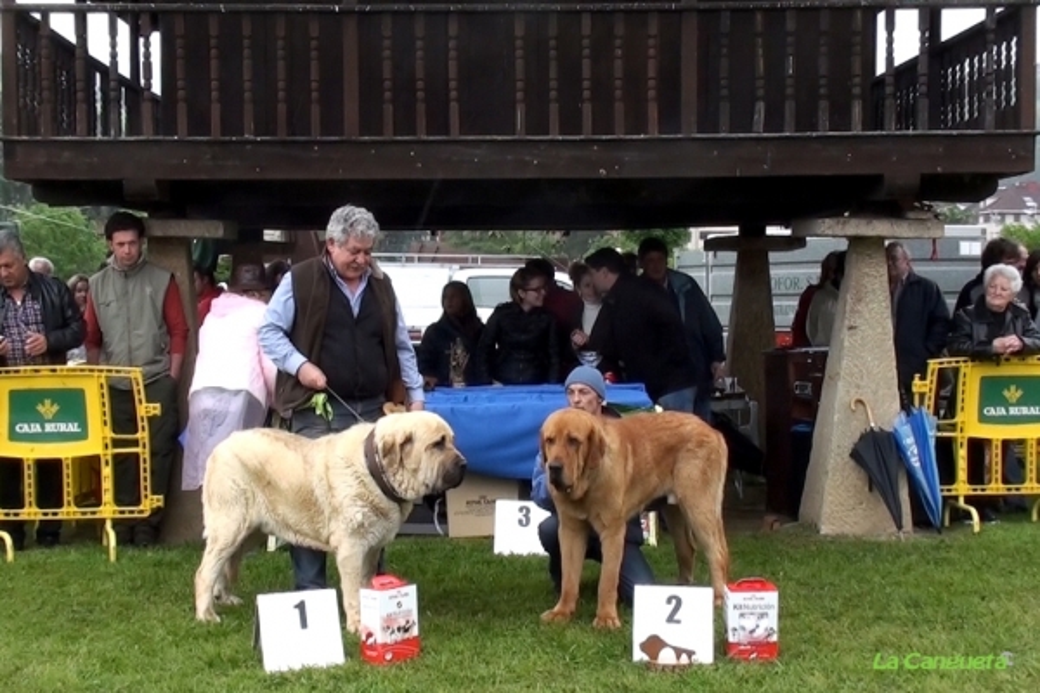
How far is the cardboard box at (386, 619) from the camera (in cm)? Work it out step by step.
Opposite edges: (388, 573), (388, 664)
Real size ≈ 40.0 cm
Size in the image = 664 - 573 = 91 px
Focal length ≈ 1420 px
Depth = focal length × real size / size in the image = 1420 × 40.0 / 91 = 624.2 cm
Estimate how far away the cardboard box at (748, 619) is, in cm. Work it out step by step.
Opposite edges: (751, 577), (750, 660)
Real size ≈ 37.5 cm
Size in the image = √((751 - 750)² + (660 - 577)²) = 83 px
Depth = focal length × real size / size in the image = 1420 × 37.5 / 83 = 641.6 cm
